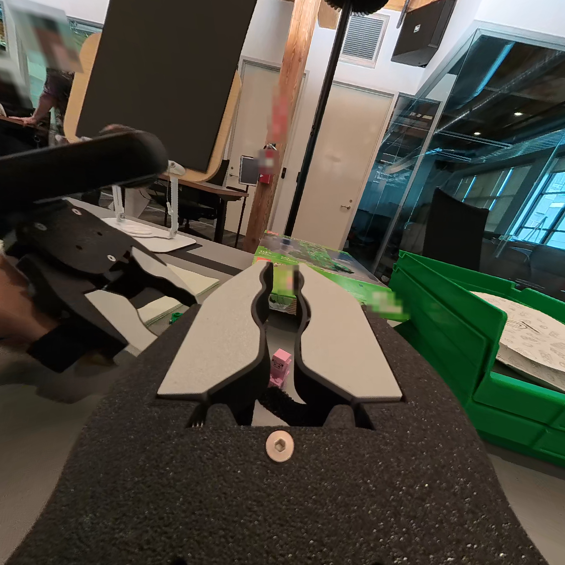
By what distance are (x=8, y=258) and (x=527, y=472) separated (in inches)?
16.58

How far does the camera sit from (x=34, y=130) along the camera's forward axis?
2486 mm

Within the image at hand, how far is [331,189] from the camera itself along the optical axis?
11.993ft

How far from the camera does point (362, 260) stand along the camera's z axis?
3.95 m

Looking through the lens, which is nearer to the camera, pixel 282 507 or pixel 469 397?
pixel 282 507

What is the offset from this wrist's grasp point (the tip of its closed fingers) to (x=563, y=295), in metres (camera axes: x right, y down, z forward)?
(3.261, 0.162, 2.609)

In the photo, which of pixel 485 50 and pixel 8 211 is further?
pixel 485 50

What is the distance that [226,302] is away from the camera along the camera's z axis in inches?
3.74

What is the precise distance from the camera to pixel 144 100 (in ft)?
1.52

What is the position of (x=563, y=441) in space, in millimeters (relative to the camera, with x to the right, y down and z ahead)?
(233, 132, 196)

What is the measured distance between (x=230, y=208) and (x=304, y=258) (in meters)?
3.94

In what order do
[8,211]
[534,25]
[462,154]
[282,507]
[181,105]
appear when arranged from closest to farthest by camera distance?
[282,507] < [8,211] < [181,105] < [534,25] < [462,154]

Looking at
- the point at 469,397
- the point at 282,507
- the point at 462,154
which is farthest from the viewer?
the point at 462,154

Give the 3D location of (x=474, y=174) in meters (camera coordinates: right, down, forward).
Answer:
(3.453, -1.942, 4.257)

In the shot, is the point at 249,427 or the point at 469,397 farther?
the point at 469,397

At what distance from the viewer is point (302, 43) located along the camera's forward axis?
206.2cm

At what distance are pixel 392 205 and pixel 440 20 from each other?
1933 millimetres

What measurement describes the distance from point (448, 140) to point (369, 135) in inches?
61.68

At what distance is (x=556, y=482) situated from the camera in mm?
208

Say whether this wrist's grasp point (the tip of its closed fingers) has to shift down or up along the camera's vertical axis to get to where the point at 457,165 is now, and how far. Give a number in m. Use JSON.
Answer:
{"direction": "up", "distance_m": 2.038}

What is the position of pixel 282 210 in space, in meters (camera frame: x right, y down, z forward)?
(-0.002, -1.152, 3.812)

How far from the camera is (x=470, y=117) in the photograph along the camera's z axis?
354.5cm

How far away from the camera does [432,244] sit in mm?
904

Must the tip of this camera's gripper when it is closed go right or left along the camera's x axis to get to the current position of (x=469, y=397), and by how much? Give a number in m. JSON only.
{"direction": "right", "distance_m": 0.158}

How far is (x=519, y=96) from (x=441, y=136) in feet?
2.93

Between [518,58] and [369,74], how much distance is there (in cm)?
155.5

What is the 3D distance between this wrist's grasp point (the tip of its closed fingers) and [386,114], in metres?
4.07
